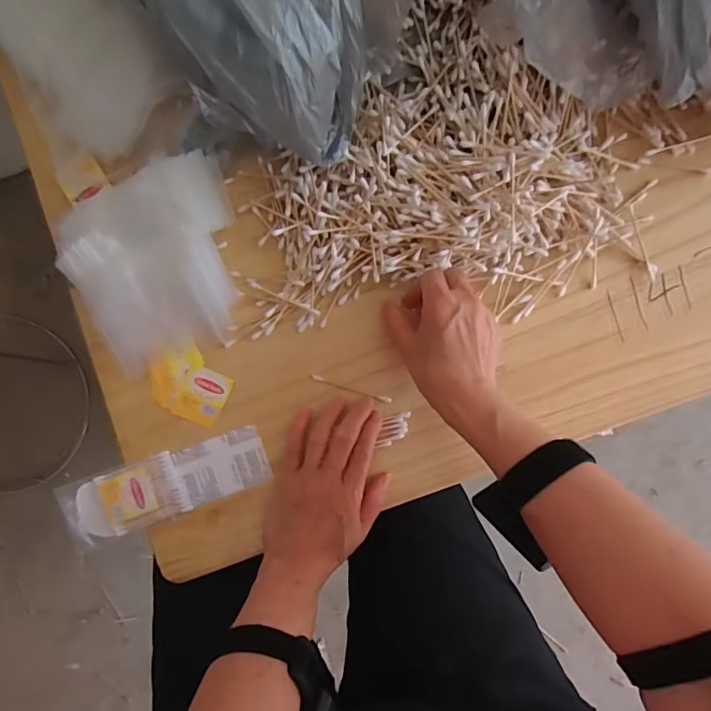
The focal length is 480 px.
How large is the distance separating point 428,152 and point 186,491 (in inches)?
14.32

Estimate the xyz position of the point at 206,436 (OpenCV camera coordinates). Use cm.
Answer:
(-13.9, 7.5, 42.6)

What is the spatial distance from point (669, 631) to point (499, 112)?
404 mm

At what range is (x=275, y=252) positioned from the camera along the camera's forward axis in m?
0.443

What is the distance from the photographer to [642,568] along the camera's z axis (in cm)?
26.9

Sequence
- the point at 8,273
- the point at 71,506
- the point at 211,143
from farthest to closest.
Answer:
the point at 8,273
the point at 211,143
the point at 71,506

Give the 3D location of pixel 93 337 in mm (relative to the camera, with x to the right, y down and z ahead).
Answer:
(-238, -15, 412)

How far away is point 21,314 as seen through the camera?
0.905 metres

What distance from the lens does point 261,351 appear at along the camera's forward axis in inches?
17.12

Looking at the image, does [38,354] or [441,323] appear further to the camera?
[38,354]

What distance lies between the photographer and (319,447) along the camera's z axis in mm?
405

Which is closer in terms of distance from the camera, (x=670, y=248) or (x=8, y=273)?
(x=670, y=248)

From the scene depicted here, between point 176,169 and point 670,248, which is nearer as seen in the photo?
point 176,169

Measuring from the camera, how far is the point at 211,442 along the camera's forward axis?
0.422m

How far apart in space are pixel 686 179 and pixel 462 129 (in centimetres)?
21.1

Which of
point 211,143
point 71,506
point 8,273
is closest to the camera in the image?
point 71,506

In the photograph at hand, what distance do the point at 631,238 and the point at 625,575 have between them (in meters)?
0.311

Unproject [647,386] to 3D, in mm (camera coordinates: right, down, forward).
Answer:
(255, 30, 459)

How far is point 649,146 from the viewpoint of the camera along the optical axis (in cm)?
47.6

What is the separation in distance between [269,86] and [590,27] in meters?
0.269

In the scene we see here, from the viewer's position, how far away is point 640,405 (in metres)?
0.455

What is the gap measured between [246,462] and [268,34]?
31.9cm

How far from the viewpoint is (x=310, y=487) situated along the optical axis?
39.1cm
